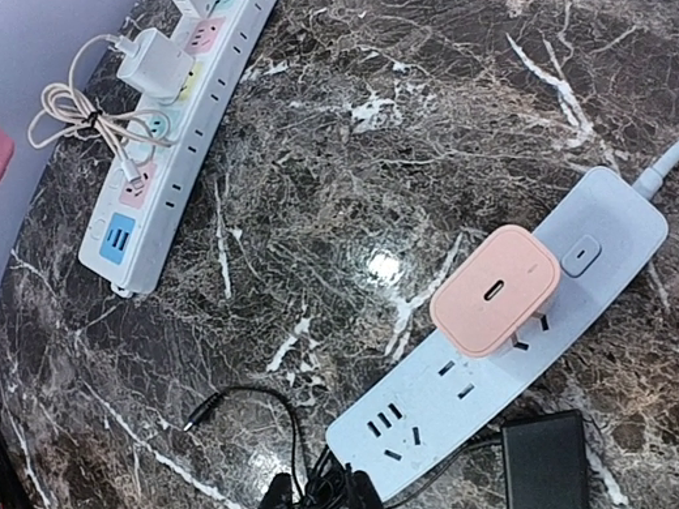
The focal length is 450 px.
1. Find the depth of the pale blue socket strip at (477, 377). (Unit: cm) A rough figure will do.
17cm
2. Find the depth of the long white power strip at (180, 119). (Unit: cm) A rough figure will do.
29cm
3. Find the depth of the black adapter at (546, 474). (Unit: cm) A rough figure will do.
15cm
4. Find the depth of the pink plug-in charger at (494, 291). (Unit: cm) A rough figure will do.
14cm
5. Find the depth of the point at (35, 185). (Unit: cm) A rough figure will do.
49cm
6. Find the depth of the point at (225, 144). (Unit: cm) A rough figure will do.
31cm
